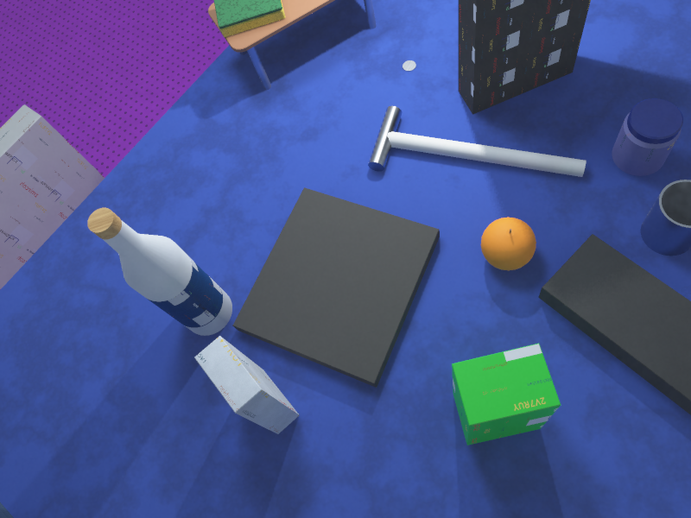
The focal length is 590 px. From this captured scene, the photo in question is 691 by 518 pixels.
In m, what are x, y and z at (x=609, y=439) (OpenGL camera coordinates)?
(0.327, -0.224, -0.727)

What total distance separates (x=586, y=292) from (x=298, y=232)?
416 mm

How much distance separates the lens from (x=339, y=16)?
1098 millimetres

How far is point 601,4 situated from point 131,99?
1.771 m

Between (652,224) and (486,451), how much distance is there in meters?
0.372

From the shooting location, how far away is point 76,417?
86.3cm

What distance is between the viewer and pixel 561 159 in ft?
2.849

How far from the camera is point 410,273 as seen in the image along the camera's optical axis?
836 millimetres

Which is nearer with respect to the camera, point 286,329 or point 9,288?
point 286,329

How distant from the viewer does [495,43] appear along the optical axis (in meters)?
0.830

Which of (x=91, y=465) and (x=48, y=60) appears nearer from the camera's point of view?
(x=91, y=465)

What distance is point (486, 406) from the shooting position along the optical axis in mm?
607

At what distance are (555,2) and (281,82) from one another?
47.9 cm

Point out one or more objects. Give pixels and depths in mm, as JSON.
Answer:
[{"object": "box", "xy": [503, 394], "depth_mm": 609}, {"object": "jar", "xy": [647, 136], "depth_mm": 783}, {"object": "hammer", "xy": [463, 150], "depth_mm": 906}]

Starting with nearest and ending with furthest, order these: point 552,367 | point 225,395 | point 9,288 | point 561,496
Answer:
point 225,395 → point 561,496 → point 552,367 → point 9,288

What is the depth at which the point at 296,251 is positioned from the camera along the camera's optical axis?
88.2 centimetres

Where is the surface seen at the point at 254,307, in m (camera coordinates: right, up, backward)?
(-0.133, -0.071, -0.857)

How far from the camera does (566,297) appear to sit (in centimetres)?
77.0
